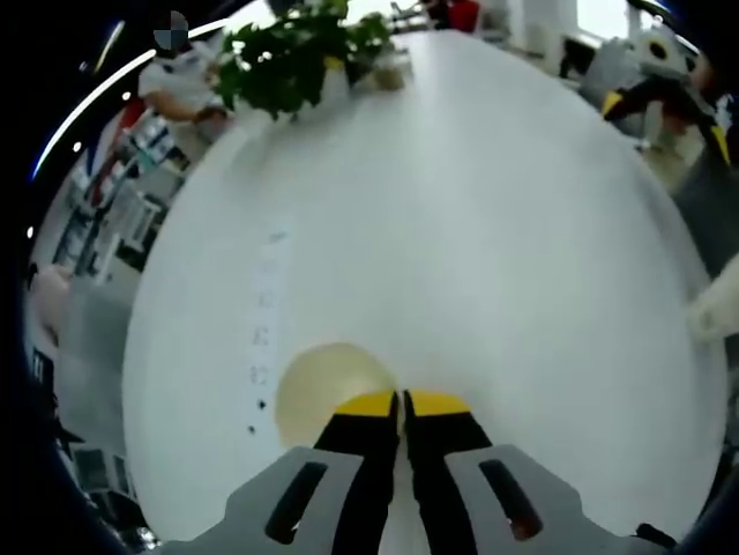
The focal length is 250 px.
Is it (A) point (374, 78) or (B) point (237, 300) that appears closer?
(B) point (237, 300)

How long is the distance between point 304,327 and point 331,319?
0.03 meters

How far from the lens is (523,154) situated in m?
0.26

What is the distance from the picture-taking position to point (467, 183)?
10.05 inches

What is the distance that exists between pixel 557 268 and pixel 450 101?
0.36 metres

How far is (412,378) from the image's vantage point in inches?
7.29

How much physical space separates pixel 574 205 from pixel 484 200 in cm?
11.1

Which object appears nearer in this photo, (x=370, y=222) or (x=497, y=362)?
(x=497, y=362)

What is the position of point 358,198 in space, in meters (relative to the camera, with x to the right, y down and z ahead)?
(-0.044, -0.104, 0.283)

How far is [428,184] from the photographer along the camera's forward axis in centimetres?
26.7

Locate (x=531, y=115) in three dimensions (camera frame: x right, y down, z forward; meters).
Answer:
(0.234, -0.289, 0.297)

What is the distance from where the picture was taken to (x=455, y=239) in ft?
0.75

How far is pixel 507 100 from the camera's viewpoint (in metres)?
0.33

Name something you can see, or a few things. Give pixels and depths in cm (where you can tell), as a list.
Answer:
- potted green plant (303, 53)
- pale paper cup (328, 391)
- white table (462, 231): 23.0 cm

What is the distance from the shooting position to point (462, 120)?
31.6cm

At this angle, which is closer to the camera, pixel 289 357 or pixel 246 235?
pixel 289 357

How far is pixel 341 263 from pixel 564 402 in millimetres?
245

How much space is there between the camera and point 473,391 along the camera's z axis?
170mm
